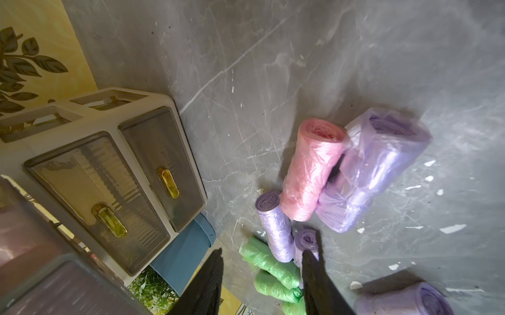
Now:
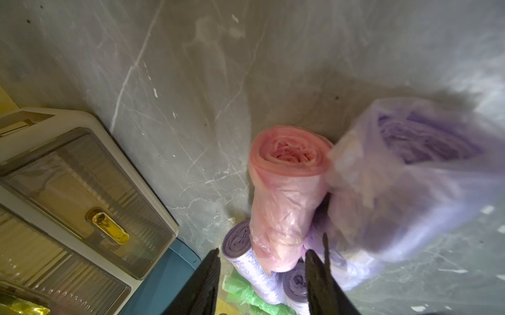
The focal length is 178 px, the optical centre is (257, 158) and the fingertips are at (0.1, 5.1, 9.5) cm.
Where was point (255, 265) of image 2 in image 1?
[277, 221]
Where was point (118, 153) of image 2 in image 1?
[181, 130]
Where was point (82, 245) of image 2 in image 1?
[149, 189]
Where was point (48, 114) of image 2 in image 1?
[139, 94]
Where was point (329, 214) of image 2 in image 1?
[340, 169]
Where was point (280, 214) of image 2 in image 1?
[311, 167]
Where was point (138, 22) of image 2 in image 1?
[238, 48]
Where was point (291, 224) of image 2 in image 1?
[316, 175]
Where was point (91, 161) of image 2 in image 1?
[167, 131]
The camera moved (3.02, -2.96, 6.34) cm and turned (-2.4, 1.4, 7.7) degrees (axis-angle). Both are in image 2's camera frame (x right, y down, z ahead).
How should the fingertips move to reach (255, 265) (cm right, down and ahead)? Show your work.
Same point in image 1: (277, 221)
Lens distortion: small
Without the rotation = (277, 221) rotated by (2.4, -1.4, -7.7) degrees = (280, 210)
Parallax in y = 210 - 265 = -55 px
Pixels from centre = 210 - 158 = 52 px
Depth = (focal length · move down - pixels from centre · move ahead) / parallax = (178 · (-2.96) - 52 · 6.34) / (-55) = (-526.88 - 329.68) / (-55) = -856.56 / (-55) = 15.6 cm
Right of the camera ≈ -0.2 cm
Down from the camera ≈ 8.8 cm
Offset = (right, down, depth) - fingertips = (-0.2, 8.8, 15.6) - (0.1, 5.1, 9.5) = (-0.3, 3.7, 6.1) cm
Is that point where the fingertips would close? no
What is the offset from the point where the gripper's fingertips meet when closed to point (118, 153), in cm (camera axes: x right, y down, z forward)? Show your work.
Same point in image 1: (181, 130)
Lens distortion: small
Without the rotation = (181, 130) rotated by (2.4, -1.4, -7.7) degrees = (172, 133)
Parallax in x = 172 - 118 = 54 px
Pixels from centre = 172 - 257 = -85 px
Depth = (focal length · move right - pixels from centre · move ahead) / parallax = (178 · 3.02 - (-85) · 6.34) / 54 = (537.56 - (-538.9)) / 54 = 1076.46 / 54 = 19.9 cm
Right of the camera ≈ -15.7 cm
Down from the camera ≈ -0.5 cm
Offset = (right, down, depth) - fingertips = (-15.7, -0.5, 19.9) - (0.1, 5.1, 9.5) = (-15.8, -5.6, 10.4) cm
Is that point where the fingertips would close? no
